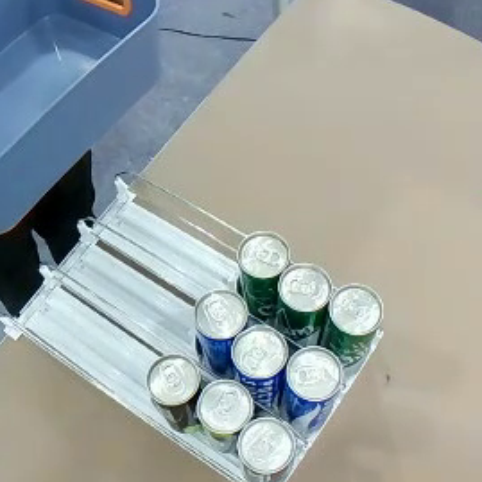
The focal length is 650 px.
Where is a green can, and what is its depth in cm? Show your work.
Location: (355, 307)
Endpoints: (330, 313), (375, 336)
Size in the image = √((375 - 330)² + (336 - 313)²) = 51 px
True size ≈ 4.7 cm
Distance from the camera = focal length × true size / size in the image = 650 × 4.7 / 51 = 59.9 cm
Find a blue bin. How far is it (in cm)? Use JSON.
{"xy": [24, 76], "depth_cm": 66.5}
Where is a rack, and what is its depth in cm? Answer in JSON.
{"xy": [111, 309], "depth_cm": 77.4}
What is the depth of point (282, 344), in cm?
58.2
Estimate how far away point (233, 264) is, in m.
0.770
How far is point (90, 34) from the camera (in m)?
0.667
